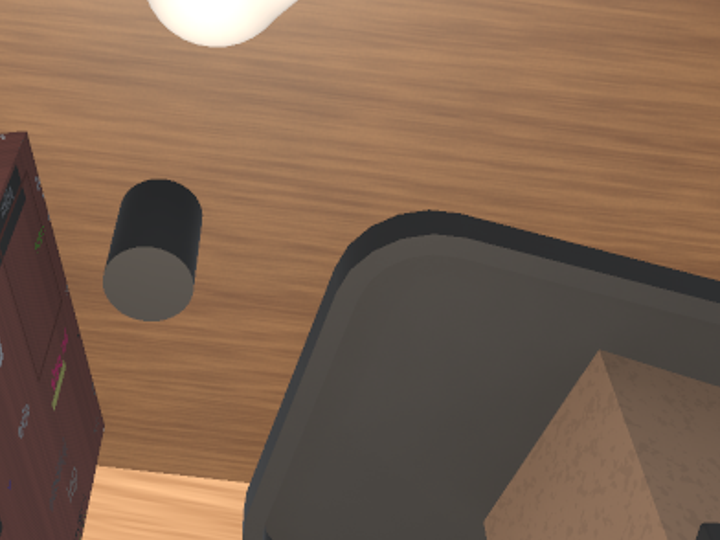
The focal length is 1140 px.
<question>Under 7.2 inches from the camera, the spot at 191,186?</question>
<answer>No</answer>
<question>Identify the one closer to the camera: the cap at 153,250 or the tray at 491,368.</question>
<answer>The cap</answer>
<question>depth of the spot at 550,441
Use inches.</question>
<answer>About 11.4 inches</answer>
